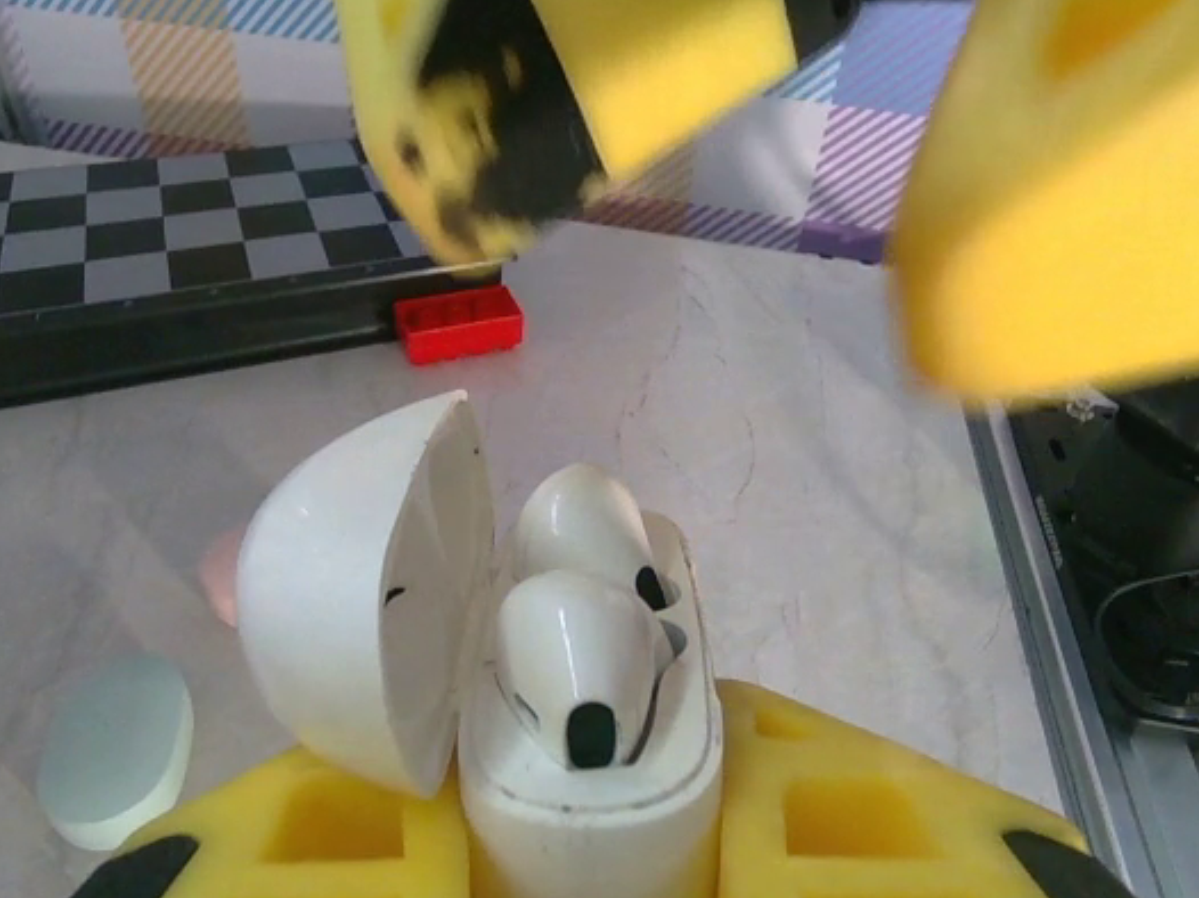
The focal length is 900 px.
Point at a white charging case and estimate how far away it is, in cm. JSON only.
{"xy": [377, 580], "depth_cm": 5.9}
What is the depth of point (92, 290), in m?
0.441
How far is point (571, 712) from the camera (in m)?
0.062
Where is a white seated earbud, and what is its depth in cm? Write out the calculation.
Pixel: (584, 650)
Endpoints: (544, 749), (605, 582)
Apparent size = sqrt((605 - 544)^2 + (749 - 582)^2) = 178 px
Physical size ≈ 1.3 cm
Distance from the camera = focal length * physical size / apparent size = 900 * 1.3 / 178 = 6.6 cm
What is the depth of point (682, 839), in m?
0.060
